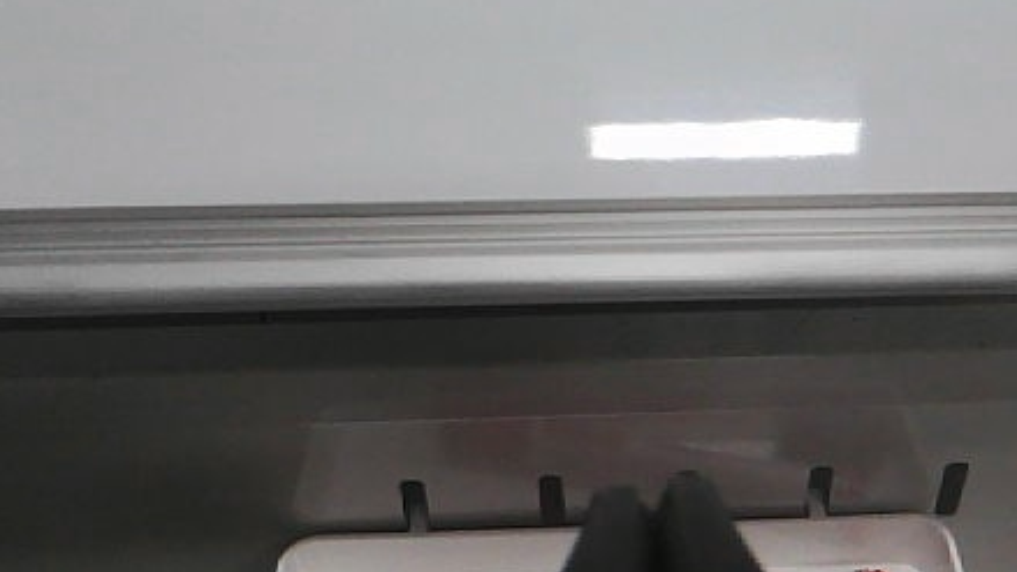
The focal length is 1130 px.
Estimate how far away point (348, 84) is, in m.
0.227
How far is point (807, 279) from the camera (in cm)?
23.2
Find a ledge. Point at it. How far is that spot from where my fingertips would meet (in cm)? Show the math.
Where the fingertips would meet: at (664, 568), depth ≈ 11.7 cm
Ledge: at (649, 251), depth ≈ 23.2 cm
Forward = object depth - fingertip depth = 23.2 - 11.7 = 11.5 cm
Right of the fingertips ≈ -0.2 cm
Down from the fingertips ≈ -3.4 cm
Distance = √(forward² + right² + down²) = √(11.5² + (-0.2)² + (-3.4)²) = 12.0 cm
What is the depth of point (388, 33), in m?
0.226
